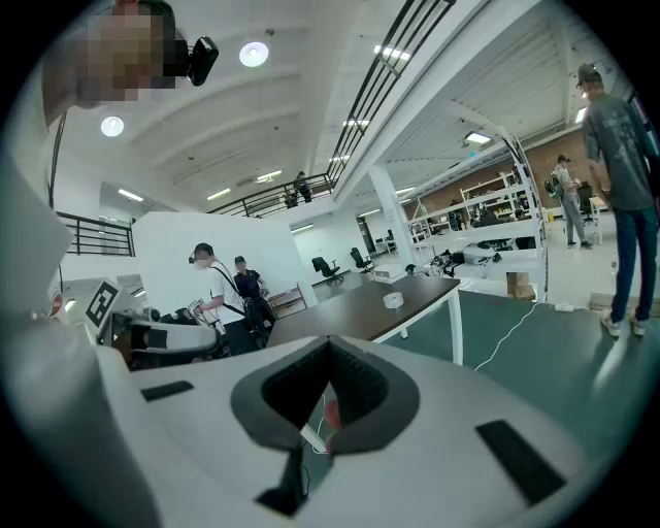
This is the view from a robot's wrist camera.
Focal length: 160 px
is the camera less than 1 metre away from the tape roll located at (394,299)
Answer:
yes
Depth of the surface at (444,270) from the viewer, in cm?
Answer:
The depth is 207 centimetres.
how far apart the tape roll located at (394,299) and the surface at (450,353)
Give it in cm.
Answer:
roughly 98 centimetres
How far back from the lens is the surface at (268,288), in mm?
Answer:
I'd say 3119 millimetres.
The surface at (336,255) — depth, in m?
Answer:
6.16 metres.
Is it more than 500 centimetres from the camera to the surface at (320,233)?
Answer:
yes
